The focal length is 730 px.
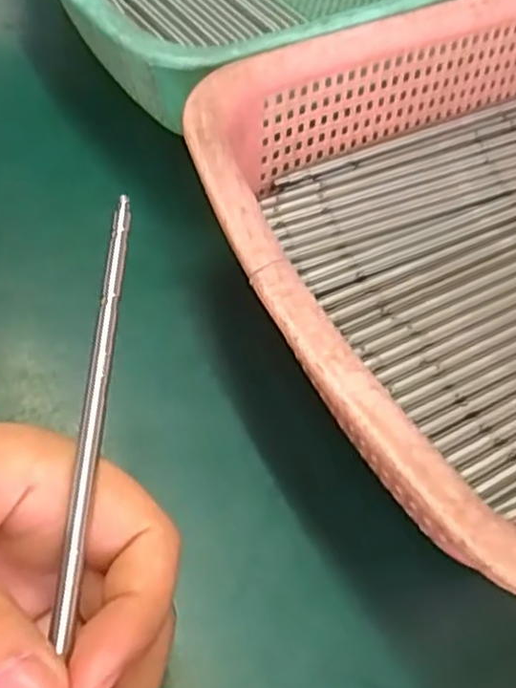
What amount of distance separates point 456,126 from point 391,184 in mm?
54

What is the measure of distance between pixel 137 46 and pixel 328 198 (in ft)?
0.34

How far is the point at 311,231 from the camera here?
307 millimetres

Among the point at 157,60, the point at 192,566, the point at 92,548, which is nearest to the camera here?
the point at 92,548

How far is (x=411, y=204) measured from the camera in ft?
1.06

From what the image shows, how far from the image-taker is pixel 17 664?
0.517 feet

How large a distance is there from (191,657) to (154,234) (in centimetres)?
17.0

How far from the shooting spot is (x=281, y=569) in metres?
0.25

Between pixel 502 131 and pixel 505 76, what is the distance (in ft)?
0.09

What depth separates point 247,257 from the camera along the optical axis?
0.23m

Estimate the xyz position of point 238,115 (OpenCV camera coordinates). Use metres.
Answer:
(-0.007, -0.090, 0.278)

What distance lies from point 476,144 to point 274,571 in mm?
217

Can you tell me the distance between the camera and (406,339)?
0.28 m

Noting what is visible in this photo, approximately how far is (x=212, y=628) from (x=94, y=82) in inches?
11.05

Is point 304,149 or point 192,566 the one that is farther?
point 304,149

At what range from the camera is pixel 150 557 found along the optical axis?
0.595 ft

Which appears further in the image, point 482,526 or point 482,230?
point 482,230

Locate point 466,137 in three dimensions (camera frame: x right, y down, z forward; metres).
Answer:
(0.100, -0.099, 0.347)

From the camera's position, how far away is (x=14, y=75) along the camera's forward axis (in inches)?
14.60

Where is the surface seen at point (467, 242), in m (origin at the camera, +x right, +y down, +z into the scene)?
(0.090, -0.044, 0.318)

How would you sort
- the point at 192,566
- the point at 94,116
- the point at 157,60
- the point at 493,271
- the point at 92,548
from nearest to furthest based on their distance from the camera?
the point at 92,548 → the point at 192,566 → the point at 157,60 → the point at 493,271 → the point at 94,116

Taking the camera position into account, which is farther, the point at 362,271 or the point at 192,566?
the point at 362,271

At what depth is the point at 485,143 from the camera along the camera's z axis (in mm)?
348
